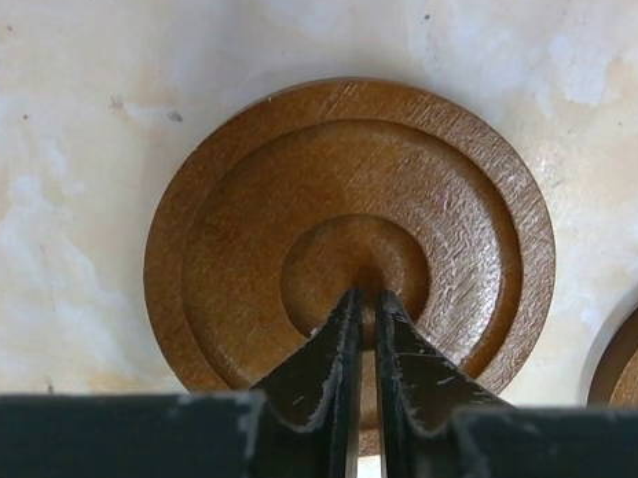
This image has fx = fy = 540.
please estimate depth for the surface at (x=15, y=175)
Give it in cm. Roughly is fine.
14
Please compare the surface at (x=508, y=47) and the surface at (x=80, y=283) and say which is nearer to the camera.
surface at (x=508, y=47)
Work out how far the surface at (x=498, y=319) is from the camera's viewpoint. Give it in cm. Roughly is fine.
15
